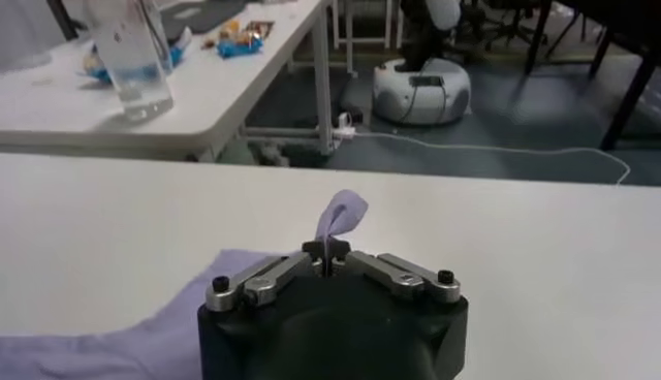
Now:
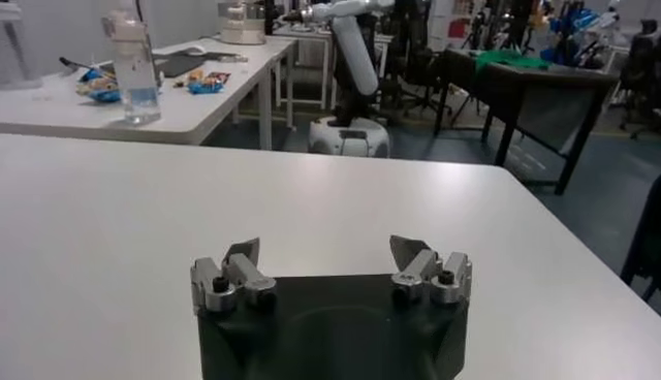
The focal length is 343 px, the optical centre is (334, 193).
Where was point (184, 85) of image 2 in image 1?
[214, 45]
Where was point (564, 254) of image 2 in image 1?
out of view
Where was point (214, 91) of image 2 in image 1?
[251, 51]
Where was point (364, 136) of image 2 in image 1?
[439, 83]
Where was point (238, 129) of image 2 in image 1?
[292, 79]
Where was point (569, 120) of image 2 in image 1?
out of view
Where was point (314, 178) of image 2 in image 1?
[410, 243]
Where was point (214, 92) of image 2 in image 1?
[251, 53]
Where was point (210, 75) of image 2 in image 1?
[248, 27]
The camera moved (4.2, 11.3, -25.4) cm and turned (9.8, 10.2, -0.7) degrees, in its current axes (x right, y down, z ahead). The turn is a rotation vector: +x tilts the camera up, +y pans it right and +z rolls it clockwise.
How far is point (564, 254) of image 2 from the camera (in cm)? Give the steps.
Same point in image 1: out of view, so can't triangulate
Depth by eye ≈ 39.8 cm
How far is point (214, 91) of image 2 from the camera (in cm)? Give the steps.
Same point in image 1: (251, 51)
Lens distortion: small
With the camera's turn undone = (251, 51) rotated by (-9.8, -10.2, 0.7) degrees = (191, 108)
Disparity in x = 191 − 214 = -23 px
Pixels from centre = 191 − 334 = -143 px
Depth = (focal length × move right − pixels from centre × move ahead) ÷ disparity = (343 × 4.2 − (-143) × (-25.4)) ÷ (-23) = (1440.6 − 3632.2) ÷ (-23) = -2191.6 ÷ (-23) = 95.3 cm
